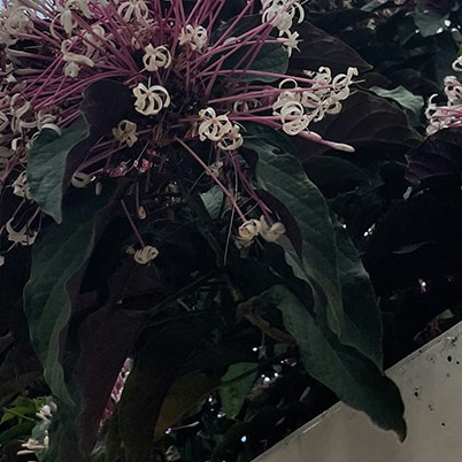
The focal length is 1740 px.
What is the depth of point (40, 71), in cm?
85.7
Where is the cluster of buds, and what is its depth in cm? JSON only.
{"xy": [83, 54], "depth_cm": 82.0}
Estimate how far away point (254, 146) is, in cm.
81.1
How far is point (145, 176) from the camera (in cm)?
84.8
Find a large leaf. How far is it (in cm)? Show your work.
Pixel: (318, 247)
Edge pixels: (258, 135), (379, 360)
Size in pixels = sqrt((379 - 258)^2 + (360 - 135)^2) = 255 px
Actual size ≈ 11.6 cm
Distance from the camera = focal length * actual size / size in pixels = 1740 * 11.6 / 255 = 79.2 cm
